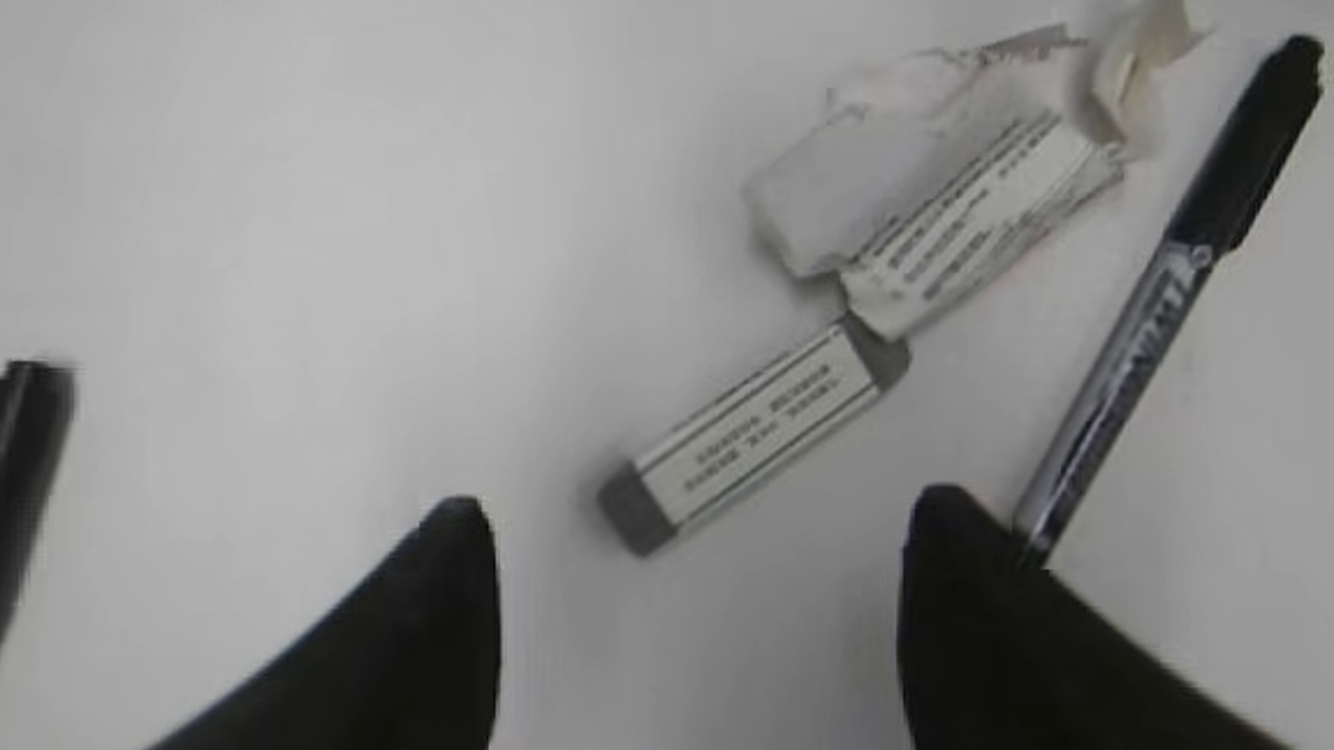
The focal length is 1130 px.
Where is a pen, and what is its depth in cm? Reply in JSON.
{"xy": [1168, 292], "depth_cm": 21.9}
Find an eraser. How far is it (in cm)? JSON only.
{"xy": [751, 436], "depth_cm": 20.3}
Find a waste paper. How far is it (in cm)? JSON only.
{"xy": [948, 177], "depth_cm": 19.3}
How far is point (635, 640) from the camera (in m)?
0.21
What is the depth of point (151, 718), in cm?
19.4
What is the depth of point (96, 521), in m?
0.19
